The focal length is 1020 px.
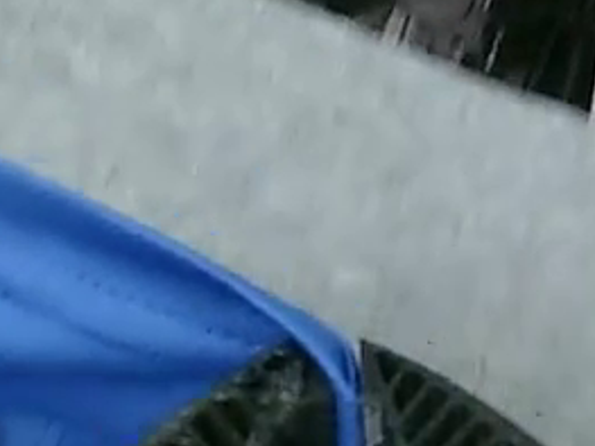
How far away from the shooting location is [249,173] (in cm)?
37.5

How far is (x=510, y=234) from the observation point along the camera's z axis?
38.2cm

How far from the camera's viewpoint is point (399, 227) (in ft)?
1.230

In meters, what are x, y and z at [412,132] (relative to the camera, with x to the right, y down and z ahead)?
(0.044, -0.035, 0.391)

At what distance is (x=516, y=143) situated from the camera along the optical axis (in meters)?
0.397

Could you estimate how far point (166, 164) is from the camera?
1.219ft

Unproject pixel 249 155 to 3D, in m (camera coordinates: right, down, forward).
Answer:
(-0.017, -0.025, 0.378)

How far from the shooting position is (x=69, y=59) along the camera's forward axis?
385 mm

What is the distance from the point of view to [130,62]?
38.8 cm

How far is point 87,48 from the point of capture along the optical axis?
0.388m

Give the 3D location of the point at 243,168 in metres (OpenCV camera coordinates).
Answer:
(-0.019, -0.020, 0.375)

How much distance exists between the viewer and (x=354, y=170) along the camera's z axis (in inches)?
15.00
